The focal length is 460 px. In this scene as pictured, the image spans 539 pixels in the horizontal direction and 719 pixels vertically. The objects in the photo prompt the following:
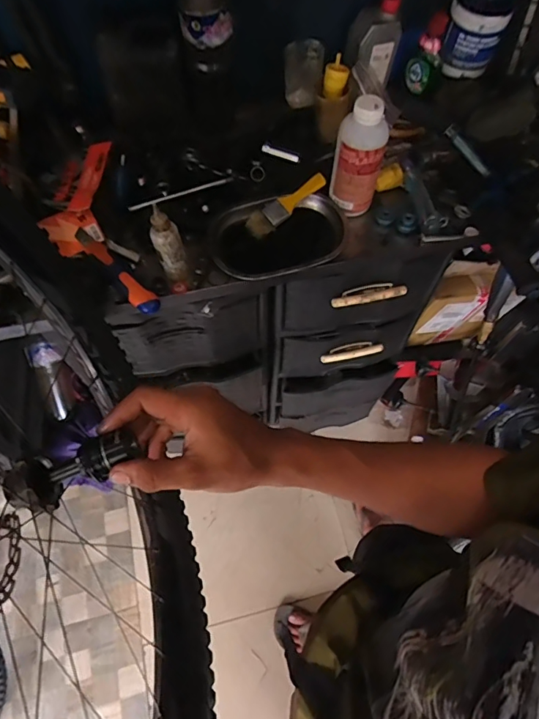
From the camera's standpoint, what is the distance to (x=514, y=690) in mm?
221

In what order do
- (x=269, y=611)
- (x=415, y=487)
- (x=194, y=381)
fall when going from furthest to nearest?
(x=269, y=611) → (x=194, y=381) → (x=415, y=487)

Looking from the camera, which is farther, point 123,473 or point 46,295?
point 46,295

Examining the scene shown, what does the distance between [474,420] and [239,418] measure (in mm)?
1128

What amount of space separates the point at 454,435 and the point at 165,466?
1.080 metres

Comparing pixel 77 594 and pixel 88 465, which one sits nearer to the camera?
pixel 88 465

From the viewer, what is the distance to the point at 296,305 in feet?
2.884

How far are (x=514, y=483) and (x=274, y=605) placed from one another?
1.120 metres

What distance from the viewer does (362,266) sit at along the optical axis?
0.780 m

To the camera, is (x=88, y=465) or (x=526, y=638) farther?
(x=88, y=465)

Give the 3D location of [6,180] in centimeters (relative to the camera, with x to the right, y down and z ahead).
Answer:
(-36.9, -25.2, 65.9)

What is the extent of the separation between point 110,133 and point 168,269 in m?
0.334

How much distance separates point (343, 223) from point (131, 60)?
42.1 centimetres

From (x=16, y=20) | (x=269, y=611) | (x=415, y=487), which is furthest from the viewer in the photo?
(x=269, y=611)

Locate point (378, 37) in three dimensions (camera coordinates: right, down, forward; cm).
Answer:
(18.8, -55.2, 78.4)

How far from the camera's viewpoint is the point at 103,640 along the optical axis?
4.178 feet

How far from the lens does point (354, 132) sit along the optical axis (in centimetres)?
64.5

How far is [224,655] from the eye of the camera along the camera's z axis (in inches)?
49.65

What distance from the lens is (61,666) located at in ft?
4.089

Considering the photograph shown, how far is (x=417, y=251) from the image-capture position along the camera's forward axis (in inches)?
30.09

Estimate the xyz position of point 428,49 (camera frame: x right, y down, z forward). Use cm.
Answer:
(28.3, -55.3, 81.5)

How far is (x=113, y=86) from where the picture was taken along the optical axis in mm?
758

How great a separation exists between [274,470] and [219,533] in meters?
1.054
